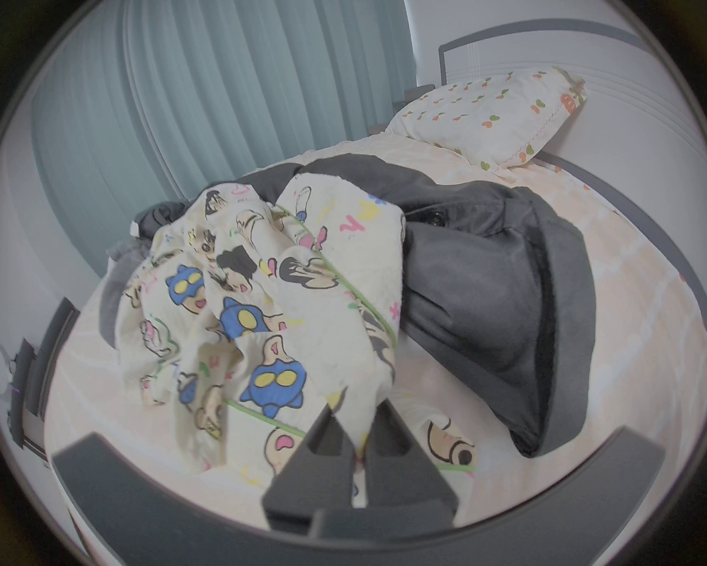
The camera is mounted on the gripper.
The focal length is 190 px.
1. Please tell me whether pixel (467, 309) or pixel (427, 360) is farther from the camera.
Pixel (427, 360)
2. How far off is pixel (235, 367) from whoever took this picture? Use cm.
10.8 centimetres
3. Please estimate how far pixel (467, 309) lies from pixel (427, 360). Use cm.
4.1 centimetres
